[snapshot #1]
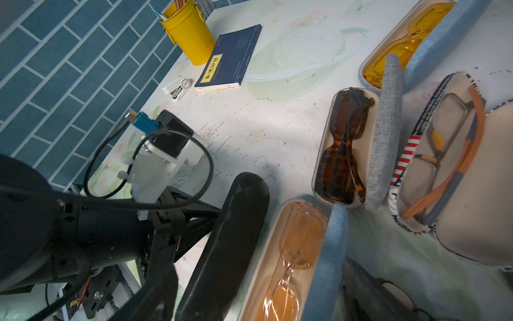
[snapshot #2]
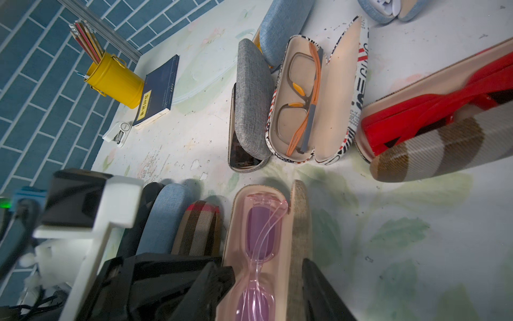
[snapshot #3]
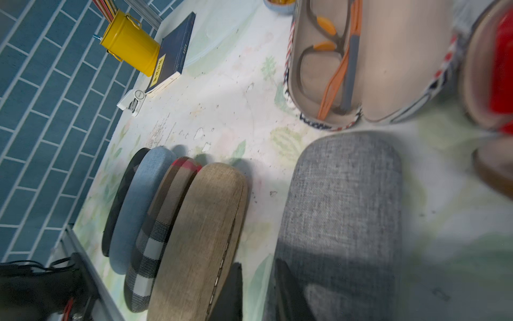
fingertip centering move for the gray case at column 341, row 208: 44 millimeters to the right, then 25 millimeters up.
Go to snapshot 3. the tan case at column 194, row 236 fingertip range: 77 millimeters.
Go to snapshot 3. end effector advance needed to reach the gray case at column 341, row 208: 16 millimeters.
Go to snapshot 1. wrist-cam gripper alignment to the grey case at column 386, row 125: 110 millimeters to the right, then 48 millimeters up.
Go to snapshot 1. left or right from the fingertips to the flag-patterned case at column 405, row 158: Right.
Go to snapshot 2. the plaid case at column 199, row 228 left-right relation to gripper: Left.
